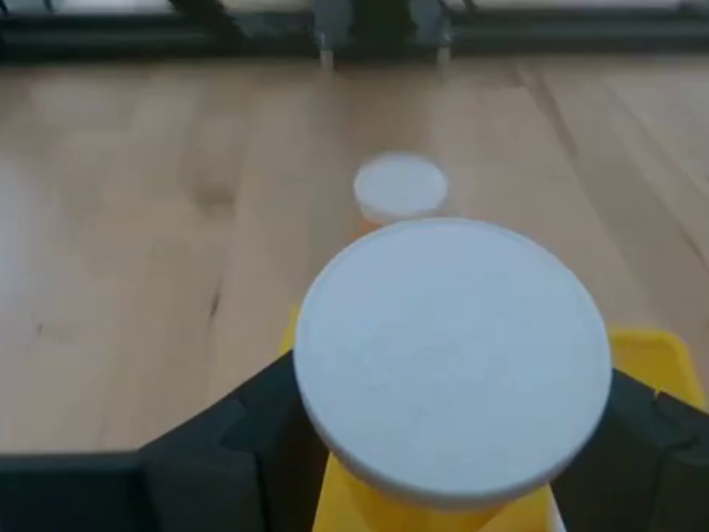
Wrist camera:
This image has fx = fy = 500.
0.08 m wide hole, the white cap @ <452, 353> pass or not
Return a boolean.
true

